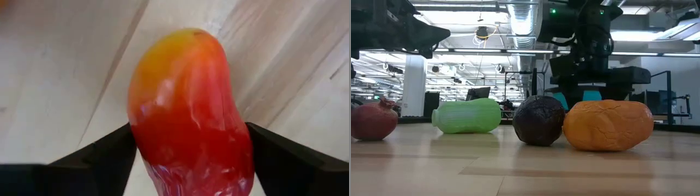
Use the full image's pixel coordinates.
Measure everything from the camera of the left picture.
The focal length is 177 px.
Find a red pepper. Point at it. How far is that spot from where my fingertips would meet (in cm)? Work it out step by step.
Where the fingertips would meet: at (192, 128), depth ≈ 10.9 cm
Red pepper: at (187, 114), depth ≈ 7.6 cm
Ahead = object depth - fingertip depth = 7.6 - 10.9 = -3.3 cm
Right of the fingertips ≈ -0.5 cm
Down from the fingertips ≈ -1.2 cm
Distance = sqrt(ahead^2 + right^2 + down^2) = sqrt((-3.3)^2 + (-0.5)^2 + (-1.2)^2) = 3.5 cm
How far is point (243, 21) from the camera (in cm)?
10.7
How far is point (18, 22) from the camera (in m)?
0.094
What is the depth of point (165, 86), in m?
0.076
